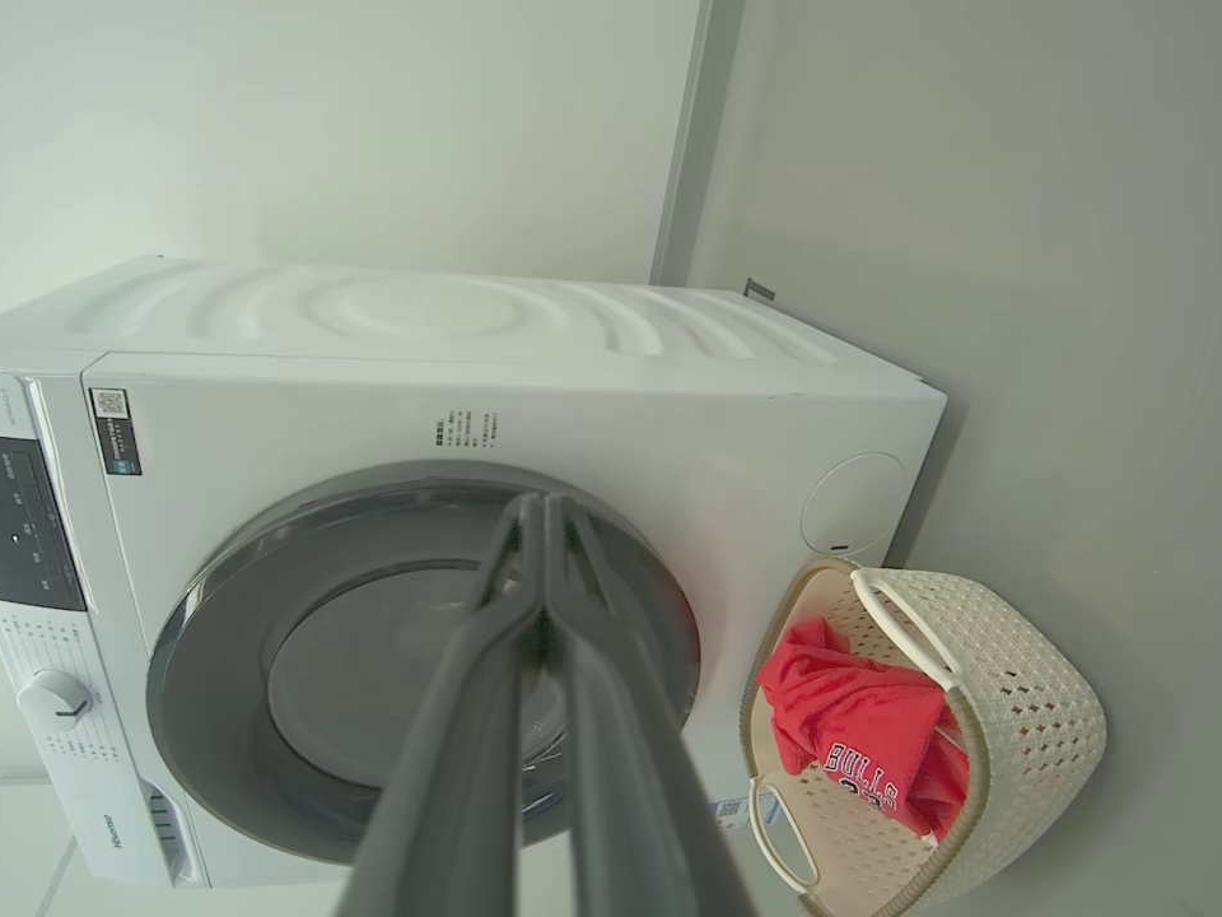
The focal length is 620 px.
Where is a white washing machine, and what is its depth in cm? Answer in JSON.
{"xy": [242, 443], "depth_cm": 43.9}
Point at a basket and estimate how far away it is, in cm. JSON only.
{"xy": [920, 619], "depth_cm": 42.5}
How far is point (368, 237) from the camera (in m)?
0.960
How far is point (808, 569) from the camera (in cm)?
51.0
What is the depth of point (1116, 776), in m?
0.395
